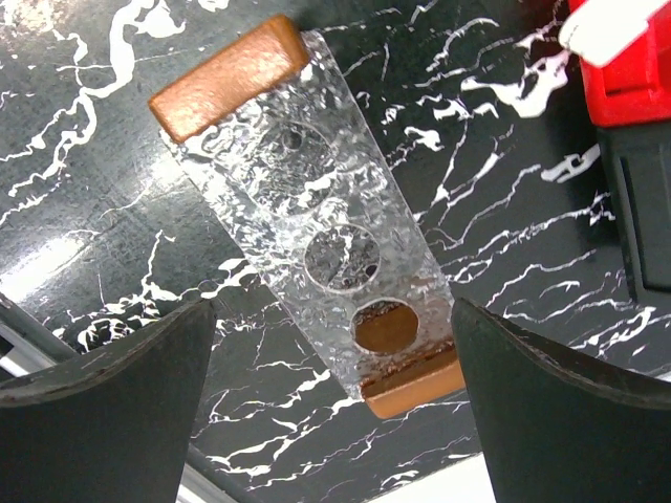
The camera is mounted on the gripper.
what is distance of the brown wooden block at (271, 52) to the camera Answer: The brown wooden block at (271, 52) appears at a camera distance of 14.0 centimeters.
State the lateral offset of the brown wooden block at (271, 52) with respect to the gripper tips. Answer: Relative to the jaws, the side-to-side position of the brown wooden block at (271, 52) is 2.2 centimeters left.
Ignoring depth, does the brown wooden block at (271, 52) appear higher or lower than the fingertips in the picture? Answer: The brown wooden block at (271, 52) is higher in the picture.
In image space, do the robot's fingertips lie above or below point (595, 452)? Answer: In the picture, the robot's fingertips are above point (595, 452).
